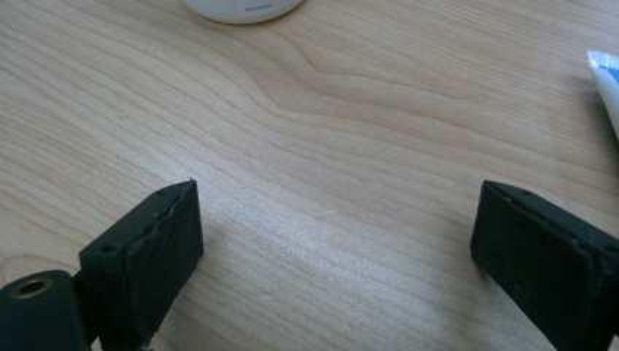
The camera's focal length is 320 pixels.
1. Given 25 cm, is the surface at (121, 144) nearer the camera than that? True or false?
true
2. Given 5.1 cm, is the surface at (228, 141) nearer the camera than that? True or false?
false
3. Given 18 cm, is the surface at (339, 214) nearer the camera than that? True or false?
true
